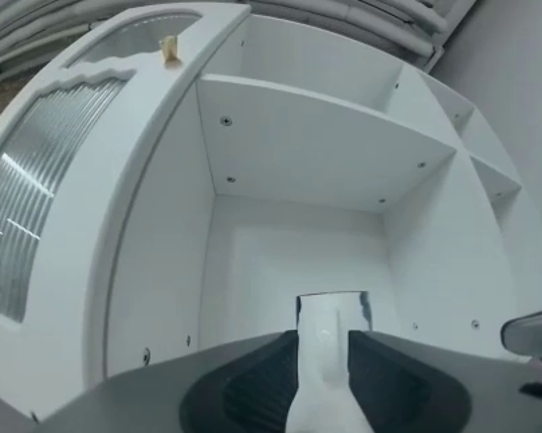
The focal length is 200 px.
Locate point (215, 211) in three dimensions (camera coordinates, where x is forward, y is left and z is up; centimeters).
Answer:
(41.0, 11.0, 1.1)

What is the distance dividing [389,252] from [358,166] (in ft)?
0.727

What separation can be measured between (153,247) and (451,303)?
39.4 cm

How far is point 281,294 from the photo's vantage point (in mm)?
351

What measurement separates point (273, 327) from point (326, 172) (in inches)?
11.30

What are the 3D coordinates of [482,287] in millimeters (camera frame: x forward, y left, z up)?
(169, -280, -95)

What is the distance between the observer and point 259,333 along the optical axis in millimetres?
321

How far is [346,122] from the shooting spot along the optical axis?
241 millimetres

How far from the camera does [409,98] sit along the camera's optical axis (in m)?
0.365

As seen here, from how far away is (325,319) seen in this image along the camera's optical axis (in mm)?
148

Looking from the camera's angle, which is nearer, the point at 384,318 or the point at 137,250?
the point at 137,250

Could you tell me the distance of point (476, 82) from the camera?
23.40 inches

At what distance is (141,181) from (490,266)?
393mm

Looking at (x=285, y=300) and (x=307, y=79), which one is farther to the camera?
(x=307, y=79)

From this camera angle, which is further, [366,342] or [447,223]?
[447,223]

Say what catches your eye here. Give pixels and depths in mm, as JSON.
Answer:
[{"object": "cup", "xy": [333, 315], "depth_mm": 147}]

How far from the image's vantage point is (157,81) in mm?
173

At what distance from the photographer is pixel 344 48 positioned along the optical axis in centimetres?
38.8
